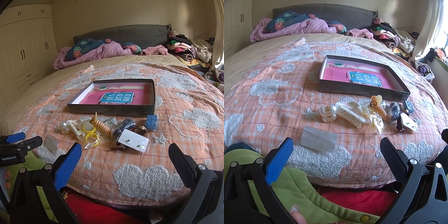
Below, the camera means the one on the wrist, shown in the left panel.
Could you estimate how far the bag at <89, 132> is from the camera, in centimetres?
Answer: 26.2 centimetres.
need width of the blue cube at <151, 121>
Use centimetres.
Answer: 3.1 centimetres.
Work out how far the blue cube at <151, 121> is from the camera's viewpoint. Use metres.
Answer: 0.278 metres.
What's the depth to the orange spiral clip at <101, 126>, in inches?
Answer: 10.8 inches.
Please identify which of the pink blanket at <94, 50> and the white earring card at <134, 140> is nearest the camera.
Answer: The white earring card.
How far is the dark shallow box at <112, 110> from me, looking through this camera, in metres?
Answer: 0.326 metres.
